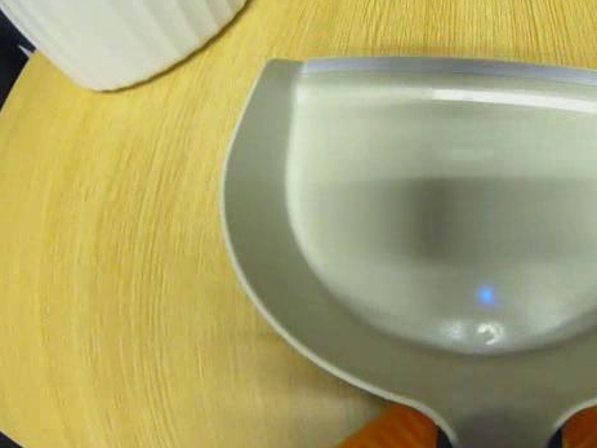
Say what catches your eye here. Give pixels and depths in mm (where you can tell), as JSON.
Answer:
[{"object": "desktop", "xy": [94, 289]}, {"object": "dustpan", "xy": [481, 212], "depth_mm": 148}]

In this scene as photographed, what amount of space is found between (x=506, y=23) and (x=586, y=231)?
6.04 inches

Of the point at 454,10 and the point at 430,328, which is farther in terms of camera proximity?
the point at 454,10

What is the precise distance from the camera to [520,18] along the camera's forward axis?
0.192m

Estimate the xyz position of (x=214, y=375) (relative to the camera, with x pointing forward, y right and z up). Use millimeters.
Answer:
(181, -45, -76)

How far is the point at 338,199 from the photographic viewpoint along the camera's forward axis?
0.167 m

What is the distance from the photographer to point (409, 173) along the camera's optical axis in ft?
0.526

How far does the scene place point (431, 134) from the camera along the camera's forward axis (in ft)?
0.520

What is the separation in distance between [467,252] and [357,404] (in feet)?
0.282

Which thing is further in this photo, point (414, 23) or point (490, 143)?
point (414, 23)

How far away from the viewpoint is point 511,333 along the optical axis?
13.3 cm

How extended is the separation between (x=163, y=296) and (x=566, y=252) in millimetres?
187

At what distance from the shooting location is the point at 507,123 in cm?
14.7

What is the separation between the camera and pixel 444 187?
15.5 cm

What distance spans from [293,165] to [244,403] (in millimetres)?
119

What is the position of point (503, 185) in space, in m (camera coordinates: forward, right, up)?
(0.146, 0.080, 0.018)

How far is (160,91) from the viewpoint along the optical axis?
0.240 m
